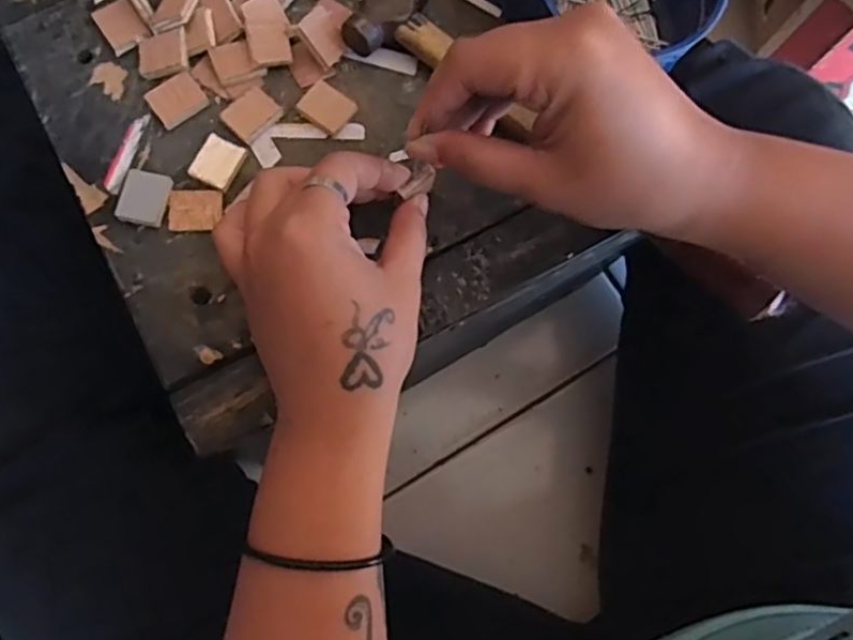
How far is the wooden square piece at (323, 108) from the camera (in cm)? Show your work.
Edge pixels: (306, 91), (349, 122)
Physical size ≈ 2.6 cm
Size in pixels = √((349 - 306)² + (122 - 91)²) = 53 px
Focal length ≈ 660 px
Distance = focal length × physical size / size in pixels = 660 × 2.6 / 53 = 32.4 cm
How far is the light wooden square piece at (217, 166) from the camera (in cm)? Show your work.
Edge pixels: (229, 141), (205, 185)
Physical size ≈ 2.4 cm
Size in pixels = √((229 - 205)² + (185 - 141)²) = 50 px
Distance = focal length × physical size / size in pixels = 660 × 2.4 / 50 = 31.7 cm
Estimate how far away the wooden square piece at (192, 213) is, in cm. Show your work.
Edge pixels: (168, 210), (223, 210)
Physical size ≈ 2.6 cm
Size in pixels = 223 - 168 = 55 px
Distance = focal length × physical size / size in pixels = 660 × 2.6 / 55 = 31.2 cm
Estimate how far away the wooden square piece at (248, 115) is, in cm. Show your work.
Edge pixels: (233, 133), (270, 96)
Physical size ≈ 2.6 cm
Size in pixels = √((270 - 233)² + (133 - 96)²) = 52 px
Distance = focal length × physical size / size in pixels = 660 × 2.6 / 52 = 33.0 cm
